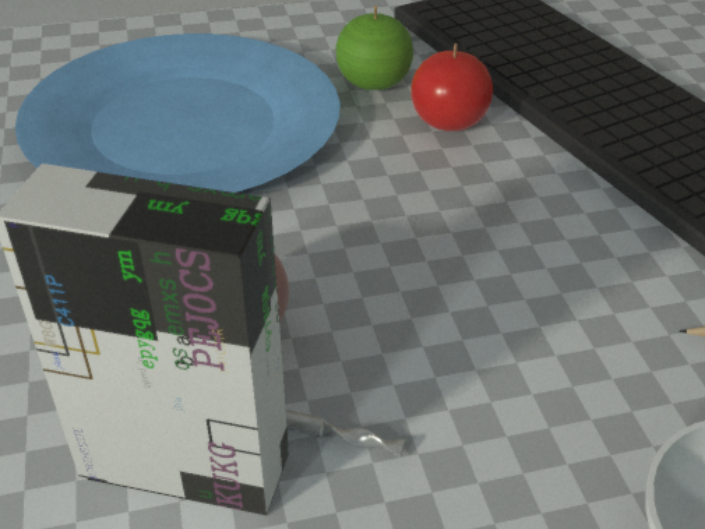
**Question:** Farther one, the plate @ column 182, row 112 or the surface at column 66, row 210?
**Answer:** That would be the plate @ column 182, row 112.

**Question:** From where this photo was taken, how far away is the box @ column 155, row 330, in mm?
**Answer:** Roughly 363 millimeters from the viewpoint.

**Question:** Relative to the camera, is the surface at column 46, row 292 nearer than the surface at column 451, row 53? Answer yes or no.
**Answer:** Yes.

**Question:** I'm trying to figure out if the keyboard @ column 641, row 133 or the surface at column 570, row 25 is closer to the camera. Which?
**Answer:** The keyboard @ column 641, row 133.

